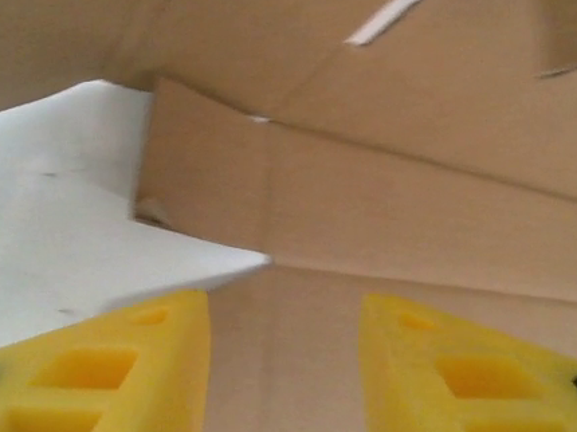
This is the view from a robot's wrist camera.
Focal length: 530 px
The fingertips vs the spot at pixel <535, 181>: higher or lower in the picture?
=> lower
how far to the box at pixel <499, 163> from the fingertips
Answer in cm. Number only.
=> 16
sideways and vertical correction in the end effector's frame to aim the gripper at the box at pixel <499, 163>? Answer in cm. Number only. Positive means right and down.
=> [9, 4]
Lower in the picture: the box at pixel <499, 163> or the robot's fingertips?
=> the robot's fingertips
